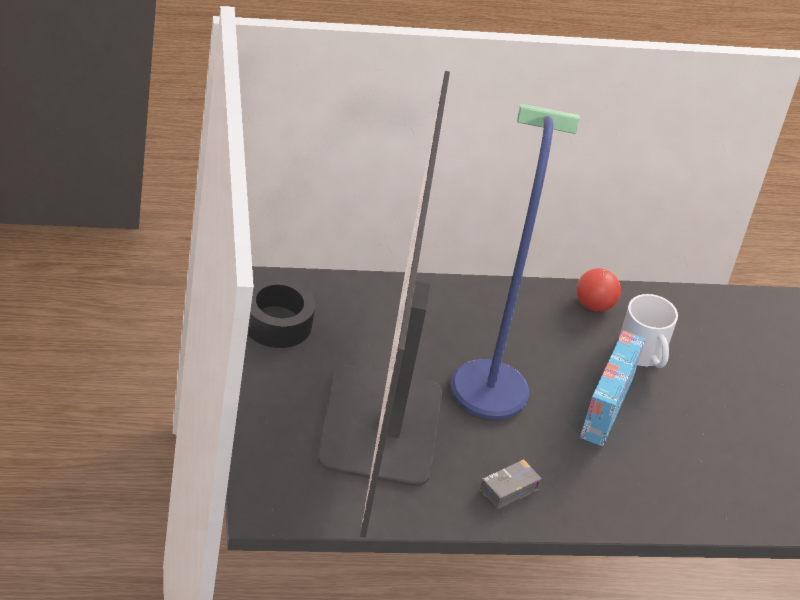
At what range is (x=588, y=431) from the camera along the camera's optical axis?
3.158m

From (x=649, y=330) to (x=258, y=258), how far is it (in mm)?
868

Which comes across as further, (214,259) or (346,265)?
(346,265)

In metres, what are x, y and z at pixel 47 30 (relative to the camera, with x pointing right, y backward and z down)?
(-0.708, -4.145, -0.541)

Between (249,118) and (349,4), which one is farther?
(349,4)

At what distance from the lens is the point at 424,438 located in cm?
311.2

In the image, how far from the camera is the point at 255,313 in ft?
10.500

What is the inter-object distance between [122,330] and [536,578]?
3.347ft

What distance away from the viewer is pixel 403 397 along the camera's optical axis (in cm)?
304.5

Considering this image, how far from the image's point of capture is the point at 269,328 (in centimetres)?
319.3

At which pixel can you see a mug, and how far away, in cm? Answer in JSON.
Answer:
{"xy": [652, 327], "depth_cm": 325.5}

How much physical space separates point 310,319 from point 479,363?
27.4 centimetres

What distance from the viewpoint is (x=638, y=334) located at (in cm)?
327.0

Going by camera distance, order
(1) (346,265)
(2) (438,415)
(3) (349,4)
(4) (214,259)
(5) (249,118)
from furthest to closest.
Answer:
(3) (349,4) > (1) (346,265) > (5) (249,118) > (2) (438,415) > (4) (214,259)

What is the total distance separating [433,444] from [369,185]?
74.9cm

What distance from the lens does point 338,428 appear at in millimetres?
3102

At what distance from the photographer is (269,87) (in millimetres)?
3537

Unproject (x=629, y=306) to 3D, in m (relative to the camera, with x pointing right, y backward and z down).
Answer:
(0.365, -3.283, 0.010)
